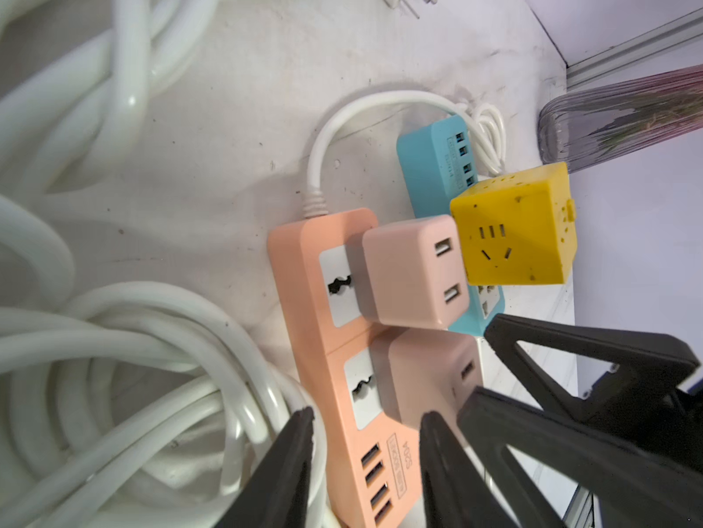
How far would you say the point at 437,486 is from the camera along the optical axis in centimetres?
7.4

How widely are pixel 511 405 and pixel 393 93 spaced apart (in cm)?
18.5

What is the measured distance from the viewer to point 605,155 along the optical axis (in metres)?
0.376

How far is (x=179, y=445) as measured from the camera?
123 mm

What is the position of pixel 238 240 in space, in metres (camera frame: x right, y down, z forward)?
(-0.051, -0.010, 0.139)

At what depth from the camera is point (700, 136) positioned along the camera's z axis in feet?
1.364

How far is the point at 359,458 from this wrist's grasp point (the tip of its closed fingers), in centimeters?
6.4

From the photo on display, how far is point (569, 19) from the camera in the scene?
41.8 cm

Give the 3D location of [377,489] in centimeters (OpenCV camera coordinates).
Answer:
(1.4, 10.8, 15.2)

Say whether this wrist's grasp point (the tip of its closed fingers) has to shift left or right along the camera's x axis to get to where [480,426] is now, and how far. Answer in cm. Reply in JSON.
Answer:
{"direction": "right", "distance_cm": 4.4}

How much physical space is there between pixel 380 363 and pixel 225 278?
3.21 inches

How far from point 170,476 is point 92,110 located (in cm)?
12.2

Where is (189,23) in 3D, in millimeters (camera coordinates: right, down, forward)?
(-46, -65, 88)

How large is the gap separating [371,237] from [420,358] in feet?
0.183

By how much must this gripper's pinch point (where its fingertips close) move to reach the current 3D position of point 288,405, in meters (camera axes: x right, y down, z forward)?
(-0.033, 0.007, 0.034)

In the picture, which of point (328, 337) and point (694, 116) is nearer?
point (328, 337)

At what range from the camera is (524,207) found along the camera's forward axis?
16.4cm

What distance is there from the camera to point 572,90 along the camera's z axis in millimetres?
530

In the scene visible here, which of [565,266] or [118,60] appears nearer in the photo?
[118,60]

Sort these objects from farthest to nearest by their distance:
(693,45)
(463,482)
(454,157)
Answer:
(693,45) → (454,157) → (463,482)

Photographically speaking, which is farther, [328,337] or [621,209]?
[621,209]

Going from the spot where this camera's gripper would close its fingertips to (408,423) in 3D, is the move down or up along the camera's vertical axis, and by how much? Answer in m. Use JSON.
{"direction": "down", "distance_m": 0.023}

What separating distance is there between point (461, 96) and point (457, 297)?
0.221 meters

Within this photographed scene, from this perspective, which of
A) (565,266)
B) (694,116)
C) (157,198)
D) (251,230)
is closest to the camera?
(157,198)

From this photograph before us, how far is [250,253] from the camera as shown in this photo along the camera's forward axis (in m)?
0.143

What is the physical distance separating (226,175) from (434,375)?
0.124 m

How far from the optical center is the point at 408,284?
0.406 feet
